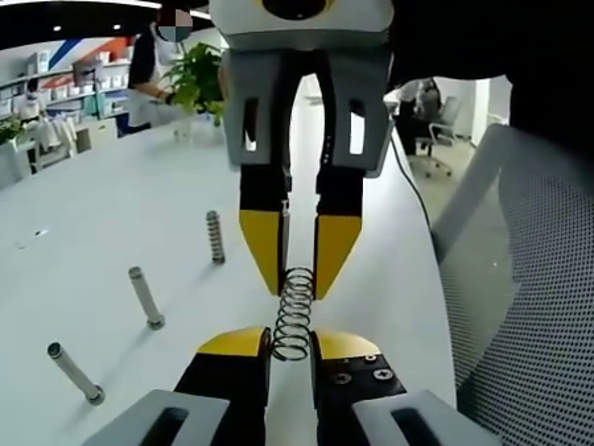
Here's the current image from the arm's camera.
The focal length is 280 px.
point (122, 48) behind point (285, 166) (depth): 3180 millimetres
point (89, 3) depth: 2269 millimetres
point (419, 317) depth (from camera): 224 millimetres
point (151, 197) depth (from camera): 455 millimetres
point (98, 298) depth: 226 millimetres
